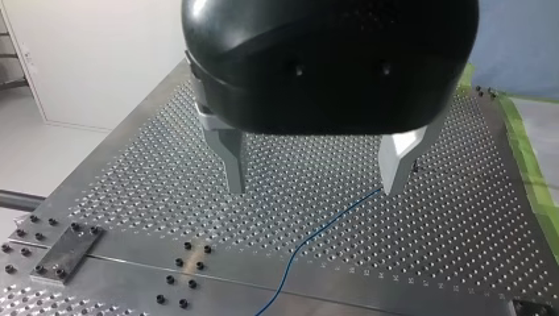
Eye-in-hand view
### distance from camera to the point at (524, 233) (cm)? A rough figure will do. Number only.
63

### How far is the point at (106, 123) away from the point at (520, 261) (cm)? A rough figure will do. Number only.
189

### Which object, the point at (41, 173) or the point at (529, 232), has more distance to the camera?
point at (41, 173)

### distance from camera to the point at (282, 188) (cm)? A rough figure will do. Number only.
69

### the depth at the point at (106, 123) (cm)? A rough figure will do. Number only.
198

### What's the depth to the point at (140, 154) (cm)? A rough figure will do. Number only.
75

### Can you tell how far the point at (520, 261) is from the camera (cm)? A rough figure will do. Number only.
59

